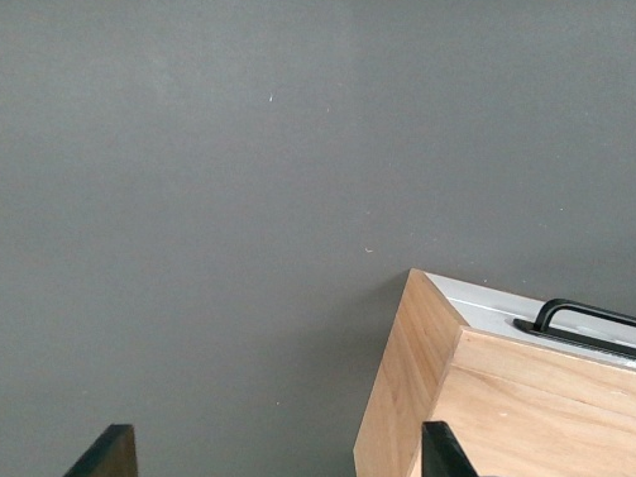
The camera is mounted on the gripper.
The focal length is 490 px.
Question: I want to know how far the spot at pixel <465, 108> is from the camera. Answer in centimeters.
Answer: 55.6 centimeters

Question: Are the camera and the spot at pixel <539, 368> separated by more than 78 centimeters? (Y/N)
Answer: N

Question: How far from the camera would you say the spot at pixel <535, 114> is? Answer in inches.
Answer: 22.0 inches

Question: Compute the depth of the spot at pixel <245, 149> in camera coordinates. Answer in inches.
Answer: 22.1 inches

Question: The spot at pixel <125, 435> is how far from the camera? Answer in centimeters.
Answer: 14.1 centimeters

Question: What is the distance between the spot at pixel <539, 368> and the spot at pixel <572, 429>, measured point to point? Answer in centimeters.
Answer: 6.4 centimeters

